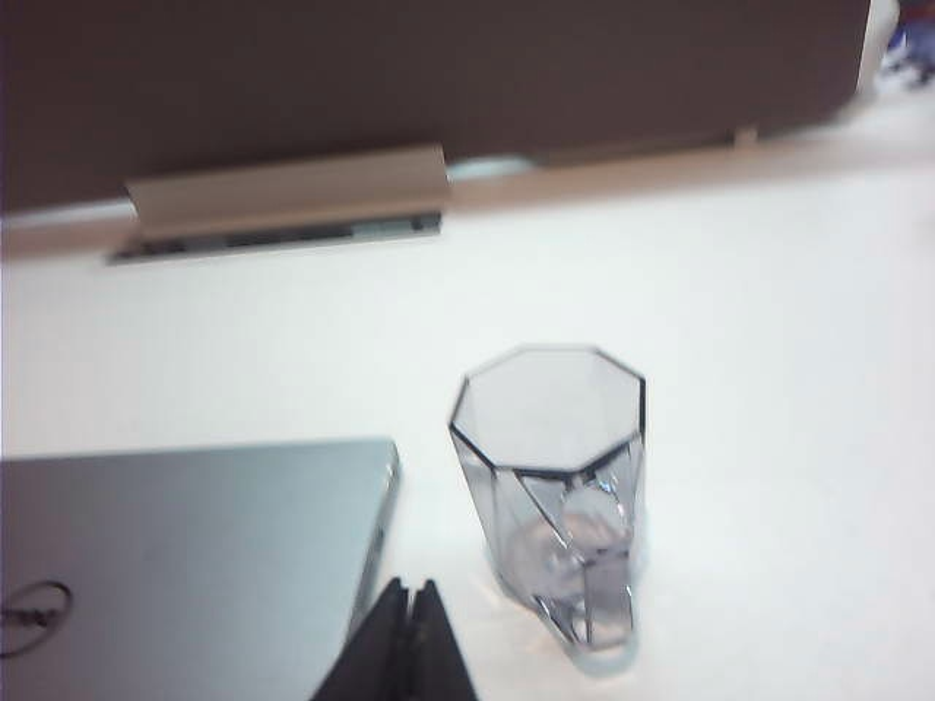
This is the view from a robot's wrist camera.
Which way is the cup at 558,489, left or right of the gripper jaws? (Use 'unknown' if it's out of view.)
right
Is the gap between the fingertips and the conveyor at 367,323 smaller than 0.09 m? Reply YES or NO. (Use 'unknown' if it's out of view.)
unknown
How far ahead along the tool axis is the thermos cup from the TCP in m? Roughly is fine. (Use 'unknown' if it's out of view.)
unknown
